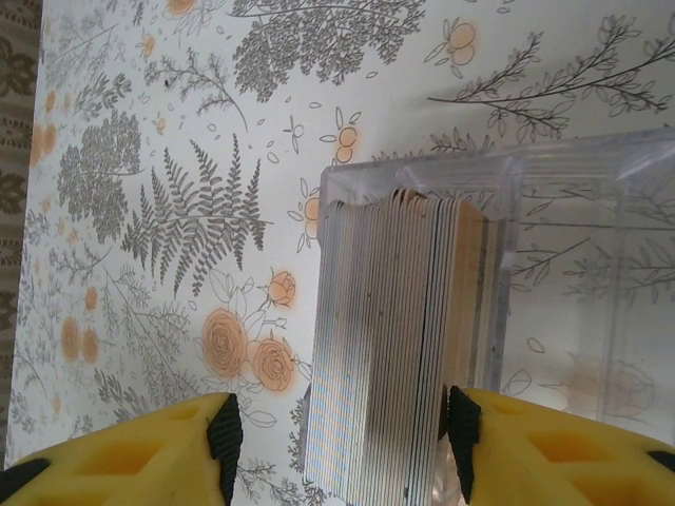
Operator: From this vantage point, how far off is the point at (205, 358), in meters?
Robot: 0.247 meters
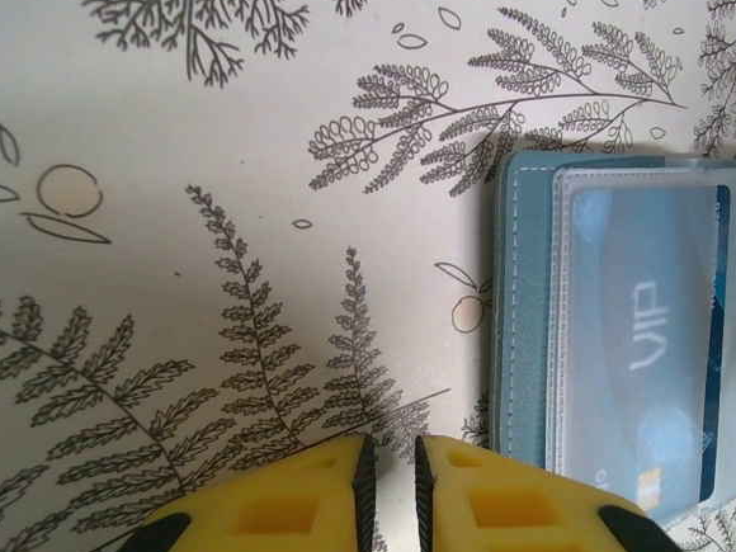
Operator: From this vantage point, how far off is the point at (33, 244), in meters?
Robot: 0.067 meters
